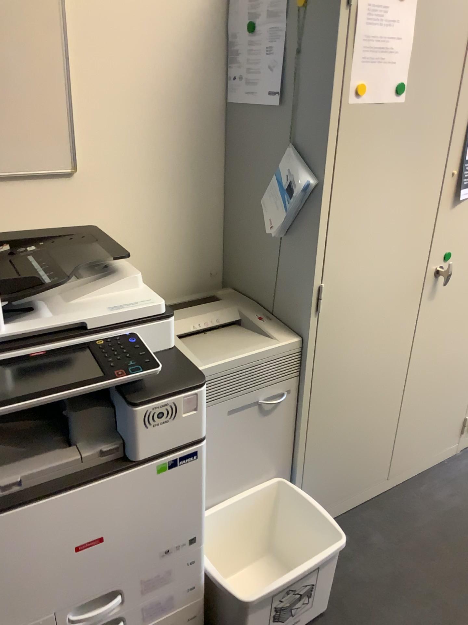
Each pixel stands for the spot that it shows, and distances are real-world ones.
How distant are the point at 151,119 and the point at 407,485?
1.75 meters

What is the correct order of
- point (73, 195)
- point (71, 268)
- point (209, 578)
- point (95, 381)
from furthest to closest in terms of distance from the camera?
1. point (73, 195)
2. point (209, 578)
3. point (71, 268)
4. point (95, 381)

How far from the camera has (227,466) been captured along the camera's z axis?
1.60m

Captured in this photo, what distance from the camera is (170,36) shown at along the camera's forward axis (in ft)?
5.06

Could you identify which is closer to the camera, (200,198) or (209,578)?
(209,578)

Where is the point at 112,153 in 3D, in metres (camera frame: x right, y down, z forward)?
(-0.37, -0.46, 1.57)

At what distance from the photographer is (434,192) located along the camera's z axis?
5.44ft

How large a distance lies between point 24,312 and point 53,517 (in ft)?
1.45

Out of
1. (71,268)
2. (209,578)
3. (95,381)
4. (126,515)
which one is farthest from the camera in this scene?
(209,578)

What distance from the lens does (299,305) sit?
5.08 ft

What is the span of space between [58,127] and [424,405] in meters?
1.68

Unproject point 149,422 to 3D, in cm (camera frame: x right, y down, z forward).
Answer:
(-18, 25, 111)

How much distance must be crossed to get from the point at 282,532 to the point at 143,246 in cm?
108

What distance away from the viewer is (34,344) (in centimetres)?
109

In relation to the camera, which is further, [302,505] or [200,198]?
[200,198]

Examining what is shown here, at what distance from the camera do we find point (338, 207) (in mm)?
1457

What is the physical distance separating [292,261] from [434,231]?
0.53 meters

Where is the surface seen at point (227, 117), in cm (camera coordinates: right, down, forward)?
(-2, -62, 170)

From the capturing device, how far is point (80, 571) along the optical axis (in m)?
1.15

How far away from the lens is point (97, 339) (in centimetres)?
115

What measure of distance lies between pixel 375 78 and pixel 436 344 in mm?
1036

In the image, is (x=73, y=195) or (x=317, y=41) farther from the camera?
(x=73, y=195)

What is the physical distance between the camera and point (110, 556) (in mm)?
1173
